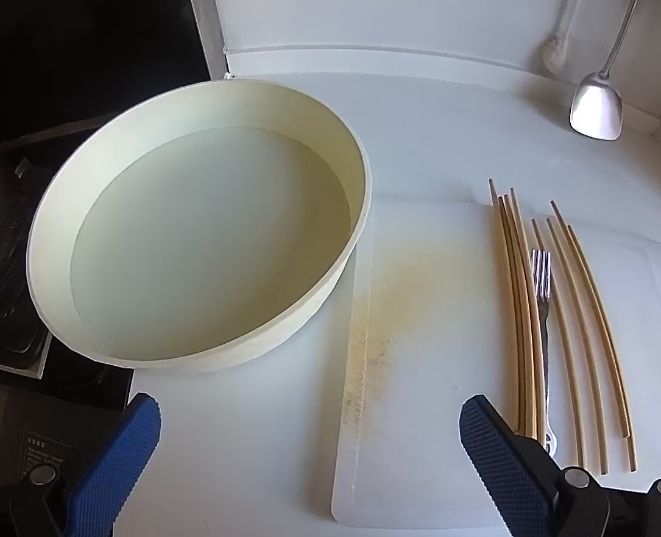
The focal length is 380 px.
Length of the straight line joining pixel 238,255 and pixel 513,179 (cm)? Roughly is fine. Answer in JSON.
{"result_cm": 30}

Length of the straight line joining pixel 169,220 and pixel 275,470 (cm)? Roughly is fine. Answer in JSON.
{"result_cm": 23}

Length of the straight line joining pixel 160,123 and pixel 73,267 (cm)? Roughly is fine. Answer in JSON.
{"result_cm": 17}

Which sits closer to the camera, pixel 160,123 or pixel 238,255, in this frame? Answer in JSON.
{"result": "pixel 238,255"}

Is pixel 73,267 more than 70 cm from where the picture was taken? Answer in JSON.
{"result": false}

